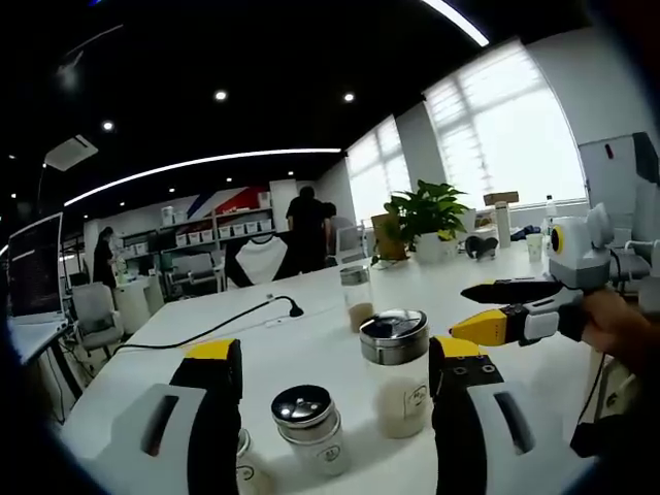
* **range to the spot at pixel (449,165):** 2.31 m
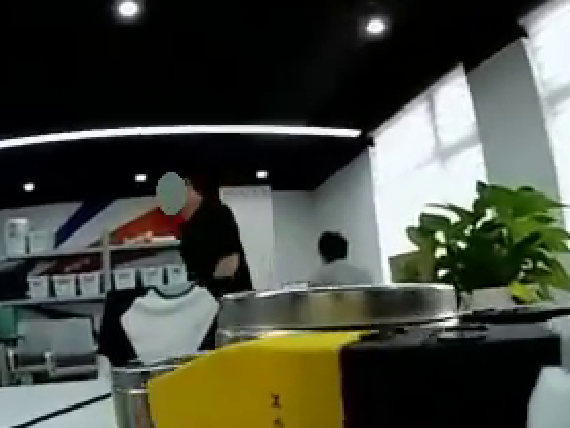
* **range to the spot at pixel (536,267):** 0.80 m
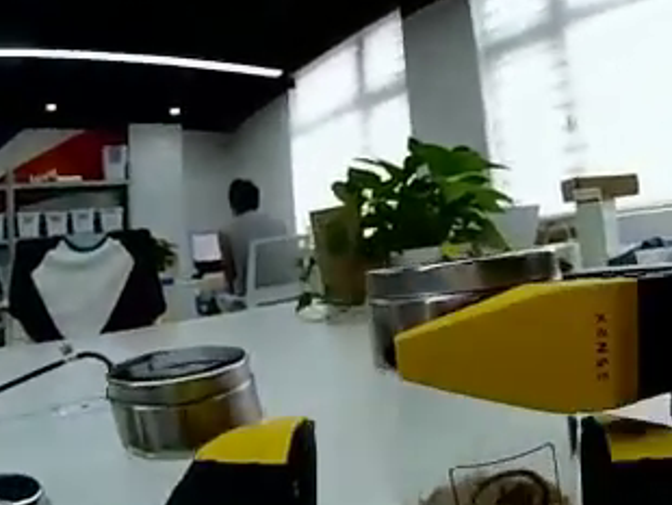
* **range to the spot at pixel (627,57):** 1.85 m
